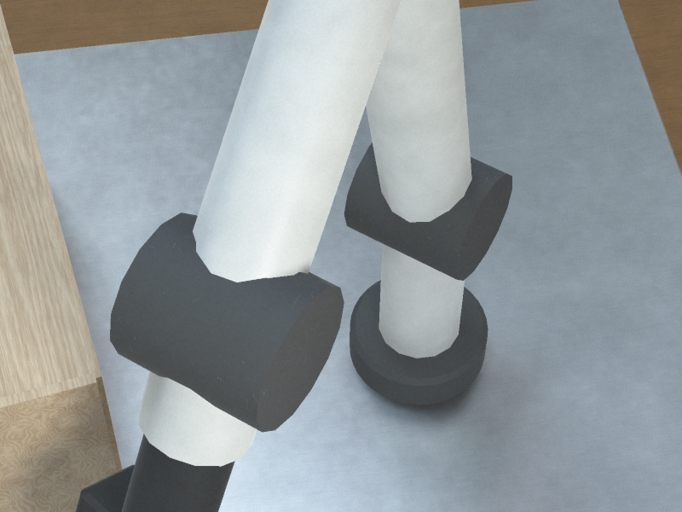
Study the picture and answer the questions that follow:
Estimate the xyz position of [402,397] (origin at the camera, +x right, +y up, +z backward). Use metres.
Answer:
(0.047, -0.106, -1.177)

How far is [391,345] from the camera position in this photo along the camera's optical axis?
117.4 cm

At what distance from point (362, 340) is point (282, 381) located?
1.400ft

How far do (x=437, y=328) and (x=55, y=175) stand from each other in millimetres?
378

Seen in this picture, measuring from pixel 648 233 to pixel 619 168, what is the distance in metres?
0.071

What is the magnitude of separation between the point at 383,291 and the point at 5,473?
1.086 ft

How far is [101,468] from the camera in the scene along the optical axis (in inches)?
37.51

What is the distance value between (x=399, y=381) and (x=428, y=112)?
1.017 ft

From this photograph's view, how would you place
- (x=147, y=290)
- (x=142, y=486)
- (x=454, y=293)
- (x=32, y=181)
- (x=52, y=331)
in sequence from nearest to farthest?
(x=147, y=290) < (x=142, y=486) < (x=52, y=331) < (x=32, y=181) < (x=454, y=293)

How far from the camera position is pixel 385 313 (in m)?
1.152

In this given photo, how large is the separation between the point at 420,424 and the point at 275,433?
0.109 meters

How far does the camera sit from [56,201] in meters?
1.303

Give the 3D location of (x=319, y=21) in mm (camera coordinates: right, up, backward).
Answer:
(-10, 109, -730)

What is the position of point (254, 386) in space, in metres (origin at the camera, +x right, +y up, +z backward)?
(-0.041, -0.061, -0.735)

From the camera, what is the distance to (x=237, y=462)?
1.157 m

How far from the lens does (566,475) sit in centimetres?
115.2

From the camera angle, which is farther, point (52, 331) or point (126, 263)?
point (126, 263)

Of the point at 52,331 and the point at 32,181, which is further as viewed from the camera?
the point at 32,181

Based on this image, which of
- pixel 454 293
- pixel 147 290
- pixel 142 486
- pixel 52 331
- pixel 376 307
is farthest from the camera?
pixel 376 307

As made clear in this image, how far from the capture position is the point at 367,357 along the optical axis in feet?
3.845

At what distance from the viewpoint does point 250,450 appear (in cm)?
116.3

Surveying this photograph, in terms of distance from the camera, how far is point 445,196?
1.005 m
